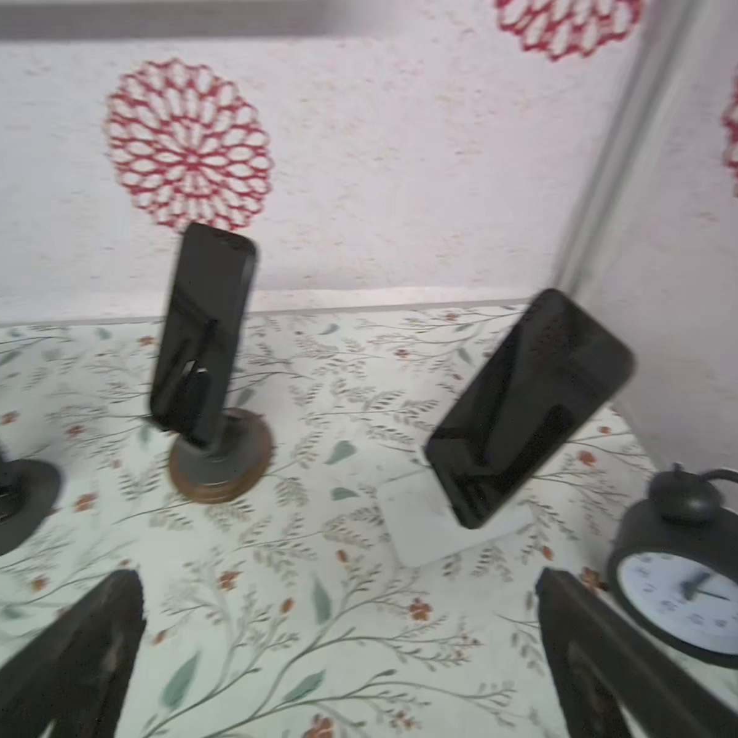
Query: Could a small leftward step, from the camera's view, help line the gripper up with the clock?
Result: no
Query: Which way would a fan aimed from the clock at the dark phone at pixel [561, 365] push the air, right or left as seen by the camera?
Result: left
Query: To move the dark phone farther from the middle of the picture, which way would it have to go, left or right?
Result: right
